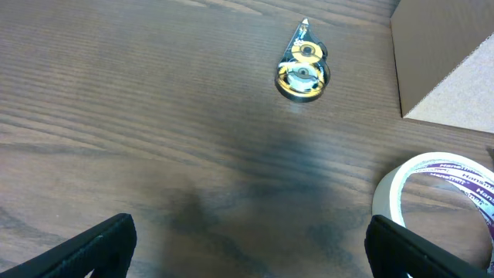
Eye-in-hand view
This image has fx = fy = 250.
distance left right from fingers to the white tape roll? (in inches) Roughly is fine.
Approximately 6 in right.

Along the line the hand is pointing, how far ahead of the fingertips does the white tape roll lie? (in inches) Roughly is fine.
The white tape roll is 3 in ahead.

